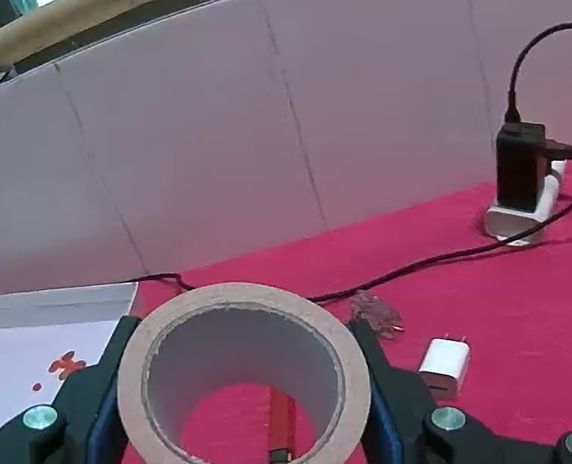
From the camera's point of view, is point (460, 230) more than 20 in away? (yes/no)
no

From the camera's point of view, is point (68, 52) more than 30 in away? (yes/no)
no

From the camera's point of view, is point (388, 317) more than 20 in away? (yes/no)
no

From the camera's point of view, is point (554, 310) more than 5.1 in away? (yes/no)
yes

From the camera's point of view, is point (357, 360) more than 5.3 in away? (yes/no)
no

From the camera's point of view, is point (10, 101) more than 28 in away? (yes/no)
no

